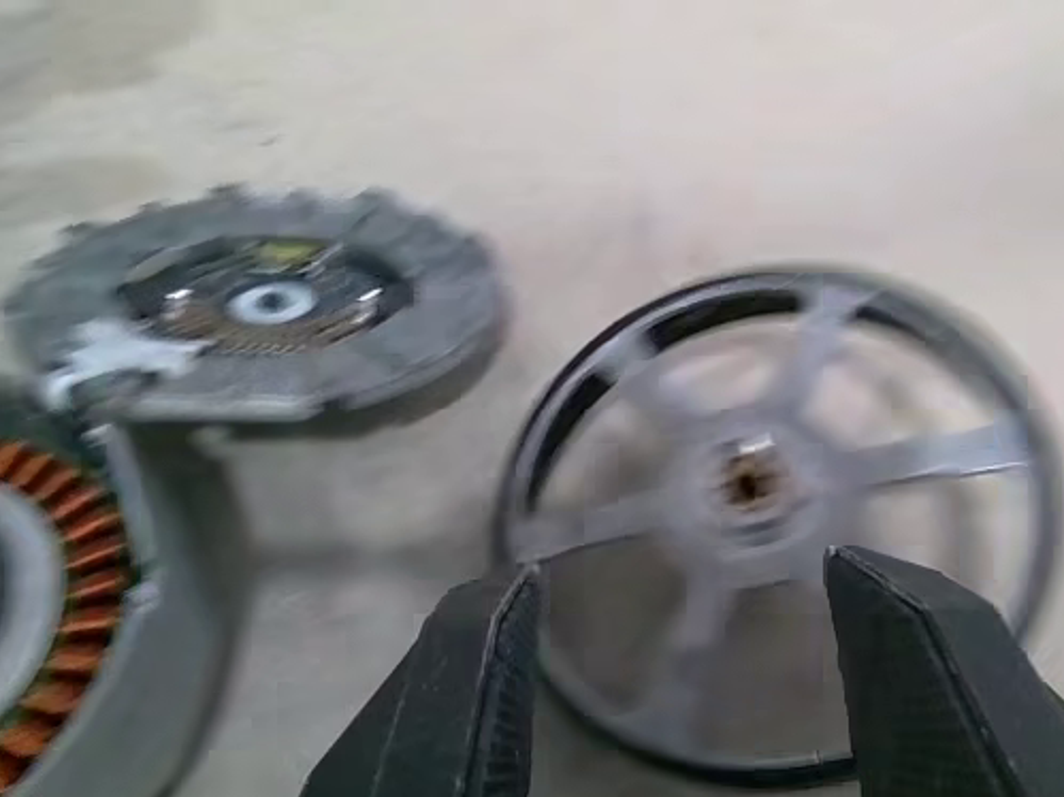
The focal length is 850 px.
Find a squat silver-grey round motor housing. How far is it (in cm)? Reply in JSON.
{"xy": [227, 307], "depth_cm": 17.4}
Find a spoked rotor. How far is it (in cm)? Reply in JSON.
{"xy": [753, 489], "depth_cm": 14.0}
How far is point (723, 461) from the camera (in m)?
0.146
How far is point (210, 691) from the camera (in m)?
0.147
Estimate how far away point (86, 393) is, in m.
0.143
